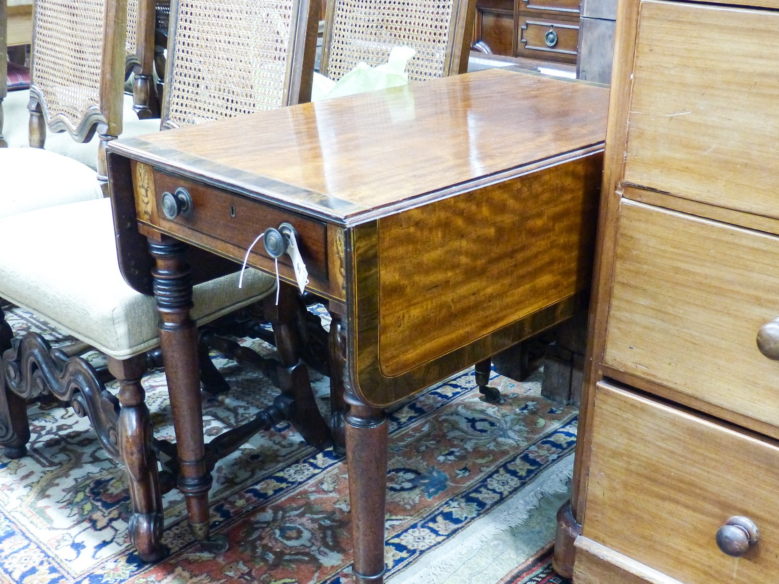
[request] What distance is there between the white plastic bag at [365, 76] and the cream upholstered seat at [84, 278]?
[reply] 83cm
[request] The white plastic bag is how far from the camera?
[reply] 300cm
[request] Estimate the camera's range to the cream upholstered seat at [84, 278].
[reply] 257cm
